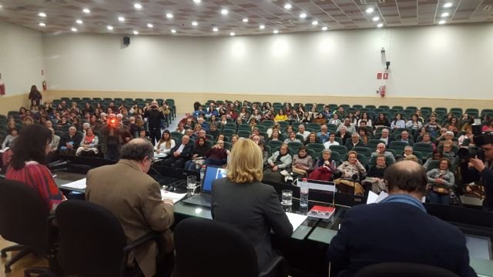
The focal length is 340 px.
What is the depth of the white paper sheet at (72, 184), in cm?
353.1
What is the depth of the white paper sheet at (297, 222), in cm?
264.3
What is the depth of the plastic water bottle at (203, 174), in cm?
362.1
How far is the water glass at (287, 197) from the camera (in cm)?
303.7
